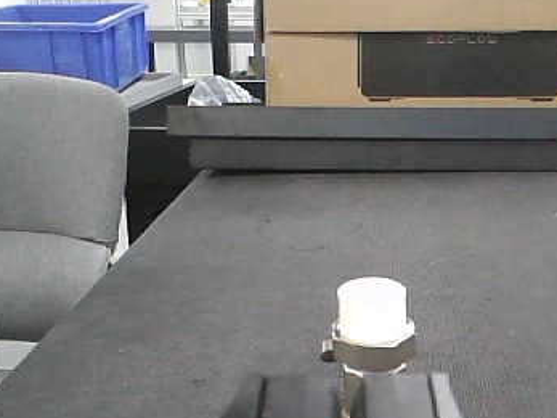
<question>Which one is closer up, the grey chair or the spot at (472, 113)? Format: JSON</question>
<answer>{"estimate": "spot at (472, 113)"}</answer>
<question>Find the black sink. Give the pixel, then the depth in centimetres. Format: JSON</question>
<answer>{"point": null, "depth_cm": null}</answer>
